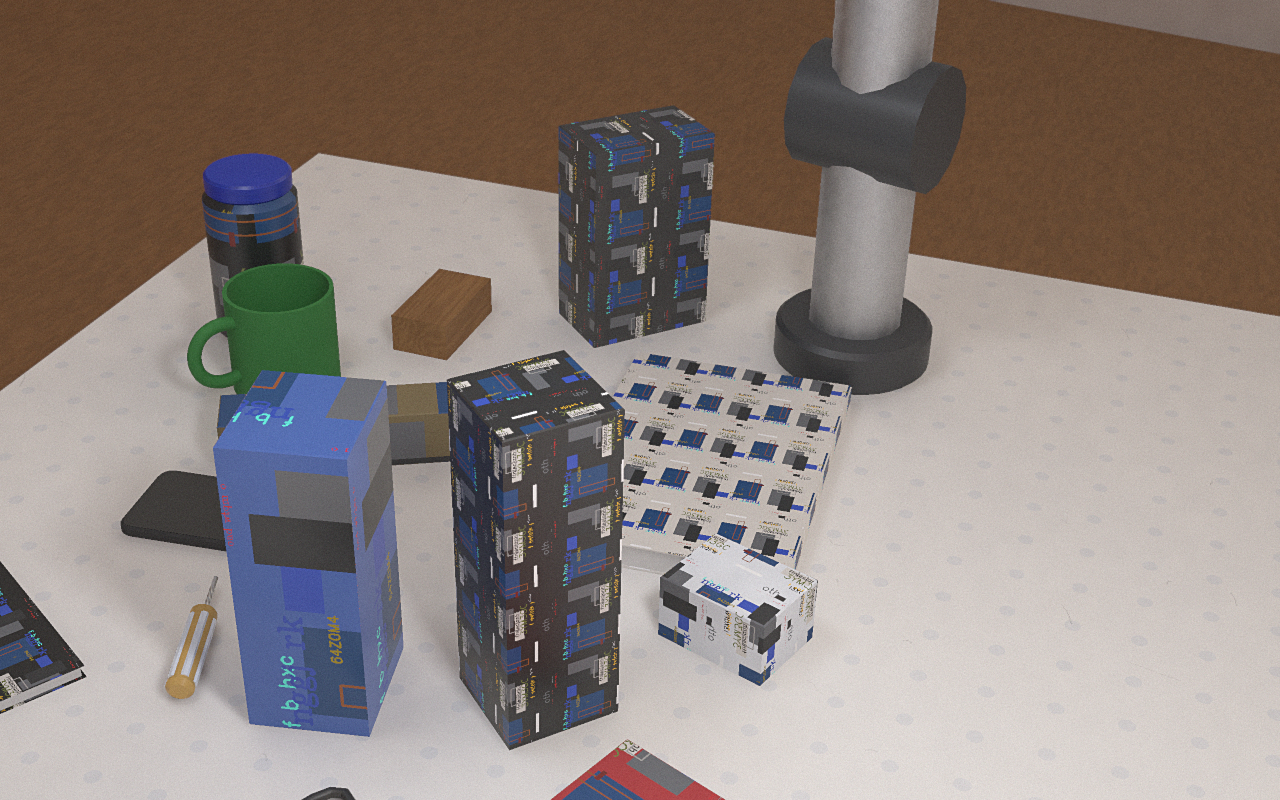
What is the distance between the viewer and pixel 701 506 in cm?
107.3

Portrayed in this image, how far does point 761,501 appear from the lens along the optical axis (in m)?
1.079

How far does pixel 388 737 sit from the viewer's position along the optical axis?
90.9 cm

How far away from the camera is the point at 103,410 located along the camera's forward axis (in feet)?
3.900

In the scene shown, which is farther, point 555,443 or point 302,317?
point 302,317

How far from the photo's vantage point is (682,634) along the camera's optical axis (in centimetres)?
97.4

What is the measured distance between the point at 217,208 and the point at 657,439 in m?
0.370

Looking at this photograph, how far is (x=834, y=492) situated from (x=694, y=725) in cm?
25.3

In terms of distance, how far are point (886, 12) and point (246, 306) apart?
50.6 centimetres

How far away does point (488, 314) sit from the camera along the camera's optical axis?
132.3 cm

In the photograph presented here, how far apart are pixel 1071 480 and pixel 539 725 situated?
0.442 m

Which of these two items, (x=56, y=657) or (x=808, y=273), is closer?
(x=56, y=657)

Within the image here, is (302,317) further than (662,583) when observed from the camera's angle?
Yes

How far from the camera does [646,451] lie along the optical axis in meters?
1.127

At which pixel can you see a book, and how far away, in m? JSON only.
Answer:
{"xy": [722, 458], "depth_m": 1.122}

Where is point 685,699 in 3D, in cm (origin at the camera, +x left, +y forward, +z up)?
(-2.6, 94.1, -17.0)

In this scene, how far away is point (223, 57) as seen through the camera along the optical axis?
143.93 inches

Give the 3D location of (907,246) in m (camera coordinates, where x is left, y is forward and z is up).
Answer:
(-0.196, 1.213, 0.113)

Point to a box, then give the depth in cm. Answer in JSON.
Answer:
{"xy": [312, 549], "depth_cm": 84.5}
